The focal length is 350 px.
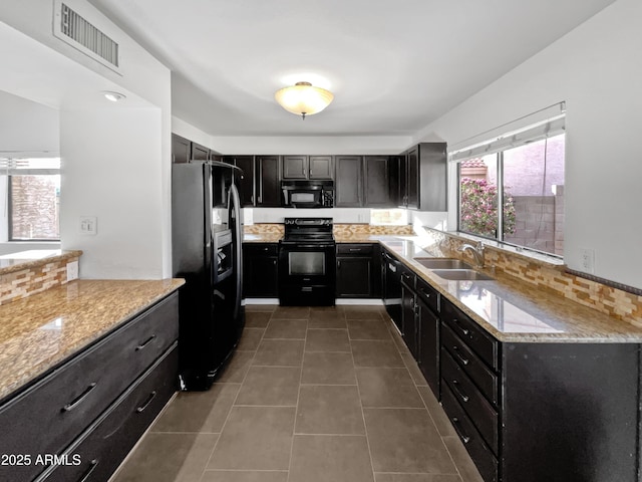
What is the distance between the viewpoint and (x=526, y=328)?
1.52 metres

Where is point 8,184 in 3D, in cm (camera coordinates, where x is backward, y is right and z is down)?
(-368, -327, -59)

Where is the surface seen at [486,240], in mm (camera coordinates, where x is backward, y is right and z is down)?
(-3154, 1478, -4)

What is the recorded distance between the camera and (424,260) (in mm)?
3303

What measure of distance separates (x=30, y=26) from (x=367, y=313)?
3.96 metres

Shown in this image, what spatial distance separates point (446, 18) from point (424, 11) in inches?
6.0

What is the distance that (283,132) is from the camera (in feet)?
15.9

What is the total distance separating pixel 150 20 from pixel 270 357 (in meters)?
2.64

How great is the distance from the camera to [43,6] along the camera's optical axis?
1.47 metres

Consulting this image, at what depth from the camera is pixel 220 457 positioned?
76.6 inches

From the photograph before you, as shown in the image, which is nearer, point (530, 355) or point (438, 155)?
point (530, 355)

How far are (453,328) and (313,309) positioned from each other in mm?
2744

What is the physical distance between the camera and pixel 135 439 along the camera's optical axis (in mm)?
1830

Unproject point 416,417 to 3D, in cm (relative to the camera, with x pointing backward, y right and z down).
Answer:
(-233, 63, 116)

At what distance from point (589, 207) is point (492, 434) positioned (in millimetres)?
1248

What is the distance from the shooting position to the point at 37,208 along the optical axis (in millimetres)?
3707

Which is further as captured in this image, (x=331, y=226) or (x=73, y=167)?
(x=331, y=226)

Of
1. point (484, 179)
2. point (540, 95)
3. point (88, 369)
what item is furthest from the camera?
point (484, 179)

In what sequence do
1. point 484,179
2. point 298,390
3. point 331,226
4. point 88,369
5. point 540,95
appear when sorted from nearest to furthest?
1. point 88,369
2. point 540,95
3. point 298,390
4. point 484,179
5. point 331,226

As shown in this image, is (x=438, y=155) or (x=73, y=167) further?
(x=438, y=155)

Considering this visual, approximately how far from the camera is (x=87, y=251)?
2.43 m

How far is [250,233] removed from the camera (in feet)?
17.3

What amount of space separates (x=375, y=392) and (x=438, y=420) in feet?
1.62
